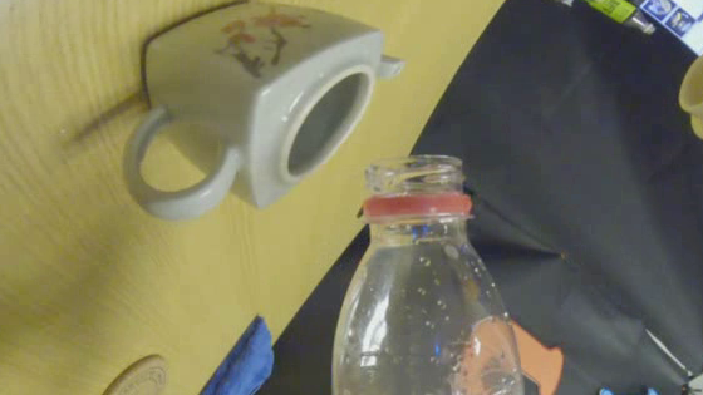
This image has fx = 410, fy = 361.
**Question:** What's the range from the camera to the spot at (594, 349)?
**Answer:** 78.7 centimeters

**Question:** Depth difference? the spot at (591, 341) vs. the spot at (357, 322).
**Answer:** 70.4 centimeters

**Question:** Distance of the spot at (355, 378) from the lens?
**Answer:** 9.0 centimeters

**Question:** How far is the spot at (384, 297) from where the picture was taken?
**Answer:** 9.4 centimeters

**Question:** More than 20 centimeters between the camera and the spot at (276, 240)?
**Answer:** yes

